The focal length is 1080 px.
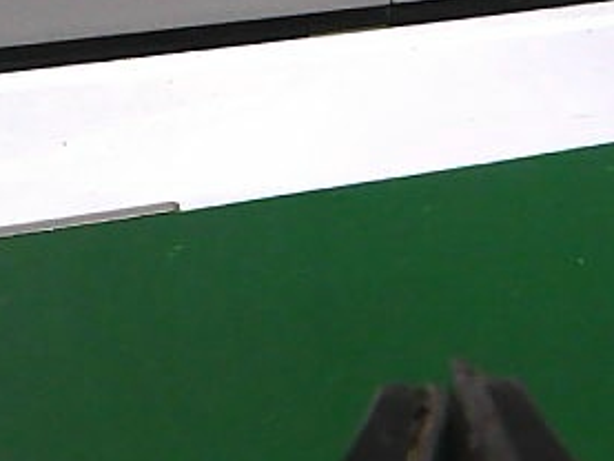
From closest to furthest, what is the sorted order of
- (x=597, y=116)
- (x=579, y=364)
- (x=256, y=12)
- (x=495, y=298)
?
(x=579, y=364) → (x=495, y=298) → (x=597, y=116) → (x=256, y=12)

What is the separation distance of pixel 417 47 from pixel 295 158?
102 millimetres

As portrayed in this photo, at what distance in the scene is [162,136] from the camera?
53.7 cm

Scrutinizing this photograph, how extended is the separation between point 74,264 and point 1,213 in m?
0.132

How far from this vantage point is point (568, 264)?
368 mm

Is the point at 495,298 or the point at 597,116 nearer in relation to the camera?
the point at 495,298

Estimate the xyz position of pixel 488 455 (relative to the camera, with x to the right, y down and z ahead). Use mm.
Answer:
(16, 20, 96)

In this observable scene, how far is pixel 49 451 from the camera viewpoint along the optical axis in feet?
1.123

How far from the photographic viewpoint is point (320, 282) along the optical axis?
37.5 cm

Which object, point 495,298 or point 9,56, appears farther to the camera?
point 9,56

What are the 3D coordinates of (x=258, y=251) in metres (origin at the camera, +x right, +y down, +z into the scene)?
(-0.017, 0.007, 0.388)

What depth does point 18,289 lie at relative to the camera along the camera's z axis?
0.388 m

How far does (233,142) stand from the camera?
530 millimetres

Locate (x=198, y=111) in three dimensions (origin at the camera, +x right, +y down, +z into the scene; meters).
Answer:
(-0.053, -0.059, 0.548)

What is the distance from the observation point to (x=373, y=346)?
0.354m

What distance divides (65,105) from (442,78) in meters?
0.188

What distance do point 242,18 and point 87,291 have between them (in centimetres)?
24.3

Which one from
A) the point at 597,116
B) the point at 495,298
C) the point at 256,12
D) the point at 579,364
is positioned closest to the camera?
the point at 579,364

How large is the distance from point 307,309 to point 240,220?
0.163ft

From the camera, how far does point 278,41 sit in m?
0.586

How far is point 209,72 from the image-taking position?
56.9 centimetres

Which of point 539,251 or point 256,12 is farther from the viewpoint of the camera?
point 256,12
